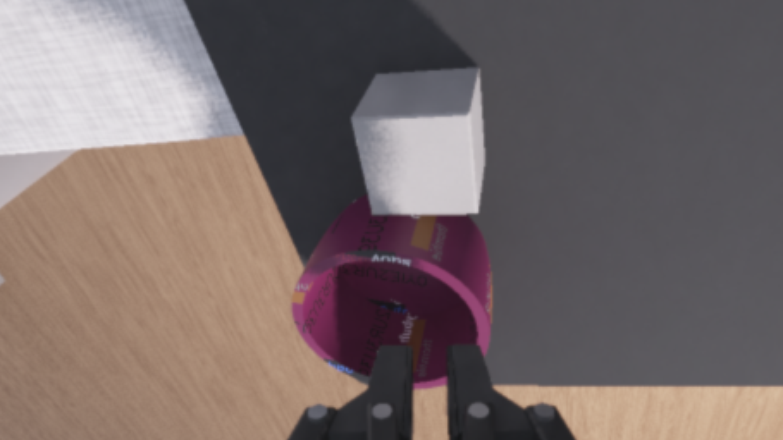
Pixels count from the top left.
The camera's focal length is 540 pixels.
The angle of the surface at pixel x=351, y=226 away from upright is 3°.
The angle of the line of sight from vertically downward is 39°.
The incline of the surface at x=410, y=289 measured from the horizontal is 0°.
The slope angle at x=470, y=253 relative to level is 87°.
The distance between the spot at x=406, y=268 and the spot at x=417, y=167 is 7 cm.
